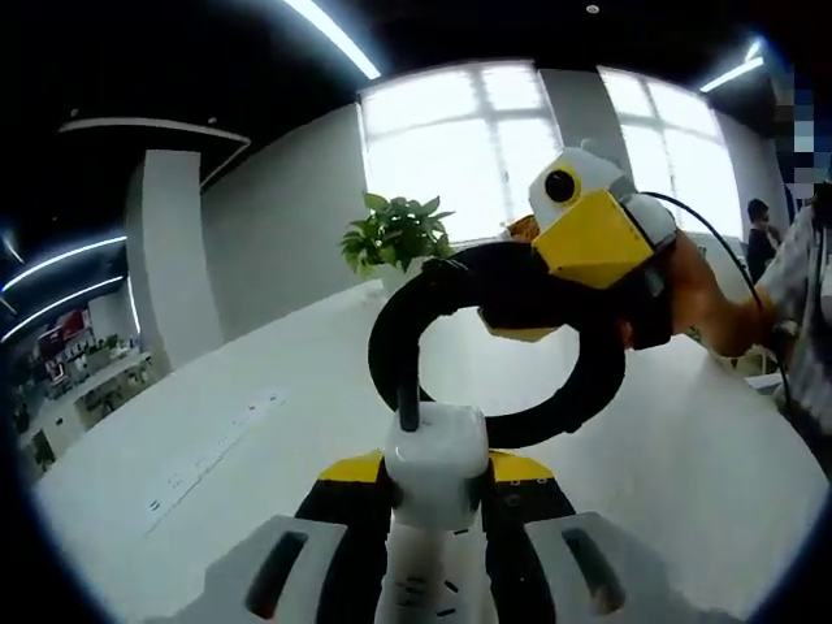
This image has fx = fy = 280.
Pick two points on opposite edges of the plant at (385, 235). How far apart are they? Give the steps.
Actual size ≈ 34.3 cm
Opposite edges: (346, 234), (448, 237)
Size in pixels = √((448 − 346)² + (237 − 234)²) = 102 px
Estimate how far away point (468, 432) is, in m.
0.097
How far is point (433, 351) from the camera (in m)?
0.413
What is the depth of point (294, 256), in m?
2.508
